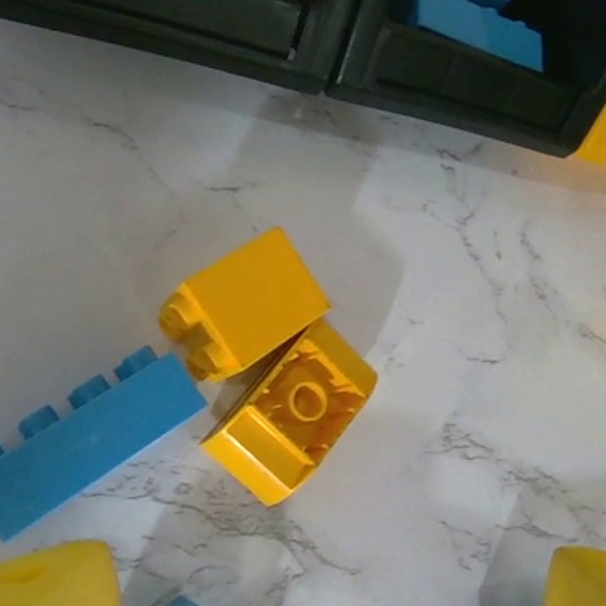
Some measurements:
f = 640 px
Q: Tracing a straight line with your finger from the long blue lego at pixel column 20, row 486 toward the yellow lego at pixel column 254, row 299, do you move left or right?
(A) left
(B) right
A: B
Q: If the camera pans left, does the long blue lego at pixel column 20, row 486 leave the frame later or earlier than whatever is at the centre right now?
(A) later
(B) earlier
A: A
